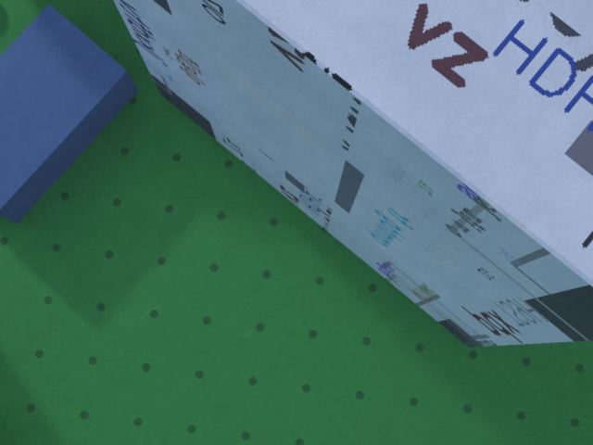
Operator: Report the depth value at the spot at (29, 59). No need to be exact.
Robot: 15 inches.
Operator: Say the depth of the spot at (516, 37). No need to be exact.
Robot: 8 inches.
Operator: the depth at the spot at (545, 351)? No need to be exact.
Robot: 16 inches.
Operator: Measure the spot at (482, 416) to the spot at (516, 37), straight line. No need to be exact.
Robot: 9 inches.
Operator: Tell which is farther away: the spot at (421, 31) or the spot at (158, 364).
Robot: The spot at (158, 364).
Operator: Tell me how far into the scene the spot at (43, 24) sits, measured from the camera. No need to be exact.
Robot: 15 inches.
